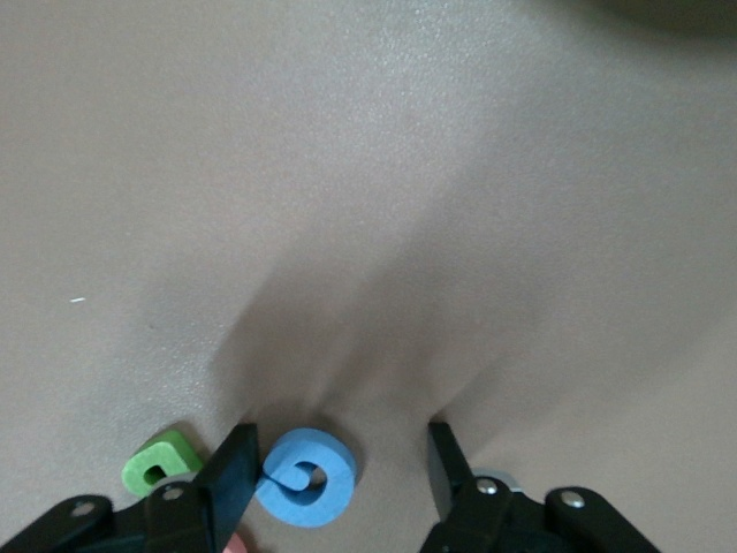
Operator: At what distance from the camera does the green letter appear?
Robot: It's 5.7 inches away.
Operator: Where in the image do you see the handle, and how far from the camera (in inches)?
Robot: This photo doesn't show any handle.
Operator: Say how far the spot at pixel (x=61, y=92) is from the blue curled letter @ (x=304, y=474).
Robot: About 5.6 inches apart.
